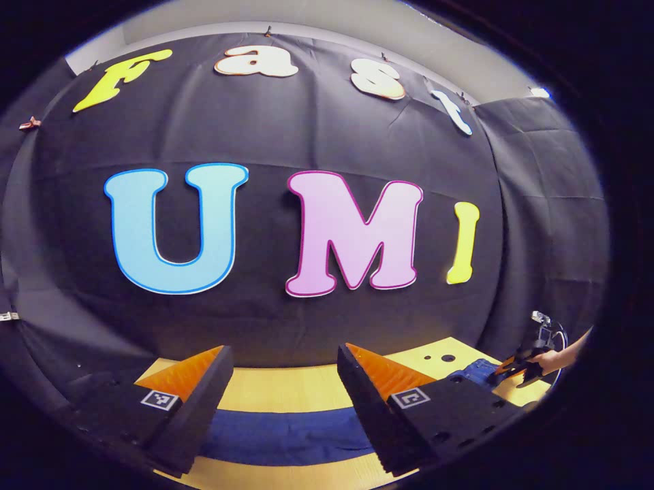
1. Tell me which of point (299, 303) and point (450, 322) sits nearer to the lens.
point (299, 303)
2. Guess how far point (131, 241) is from the lens.
32.0 centimeters
3. how far away is point (308, 184) from the camera in this shot
44.5 centimeters
4. Camera-to-point (274, 248) range?
44.4 centimeters
5. Please tell me the depth of point (103, 209) as seen from the camera.
28.4 centimeters
6. how far point (103, 209) from point (322, 237)
51.5 centimeters
